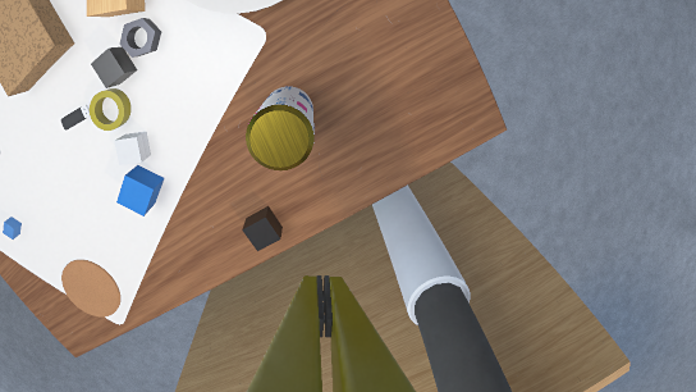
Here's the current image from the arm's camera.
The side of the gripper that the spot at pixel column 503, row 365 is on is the right.
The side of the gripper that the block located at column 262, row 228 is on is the left.
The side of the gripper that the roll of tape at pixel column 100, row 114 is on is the left.
